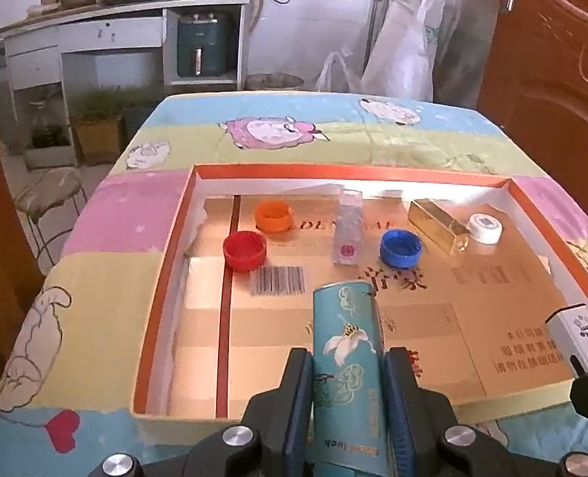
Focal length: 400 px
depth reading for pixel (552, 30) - 67.4 cm
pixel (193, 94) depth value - 60.8 cm
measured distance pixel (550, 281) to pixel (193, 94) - 56.9 cm
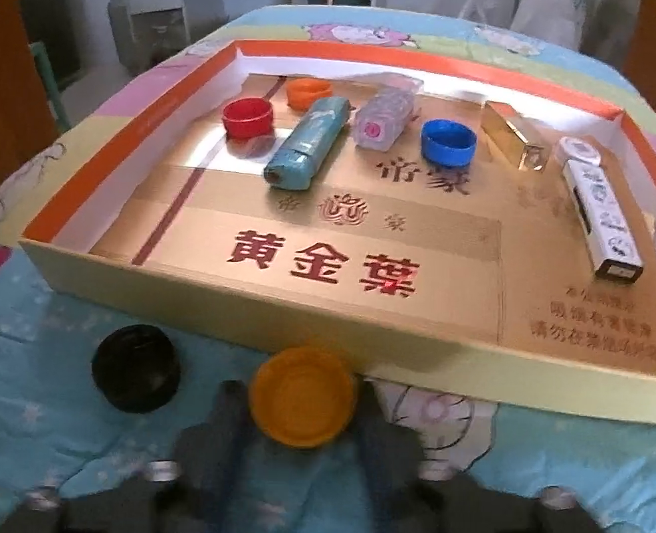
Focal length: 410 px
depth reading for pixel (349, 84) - 27.9 cm
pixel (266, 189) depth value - 19.1 cm
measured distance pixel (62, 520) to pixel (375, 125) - 20.7 cm
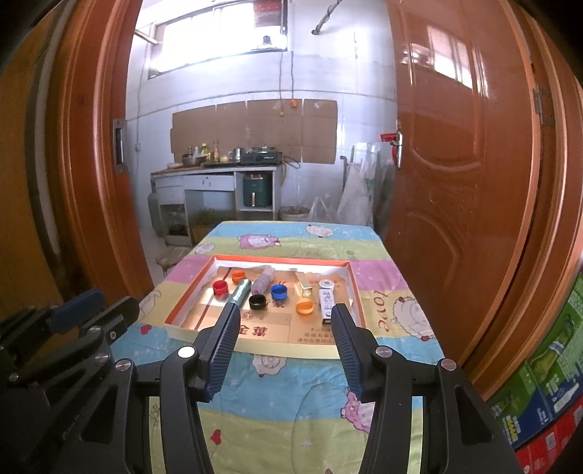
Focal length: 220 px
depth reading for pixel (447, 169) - 57.8 cm
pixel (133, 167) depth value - 226.7 cm
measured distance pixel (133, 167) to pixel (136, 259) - 276.2 cm
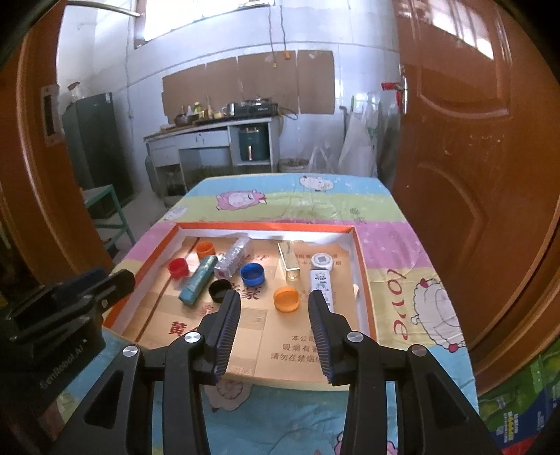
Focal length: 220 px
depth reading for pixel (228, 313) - 9.6 cm
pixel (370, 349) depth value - 6.8 cm
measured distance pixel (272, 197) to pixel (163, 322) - 35.1 cm
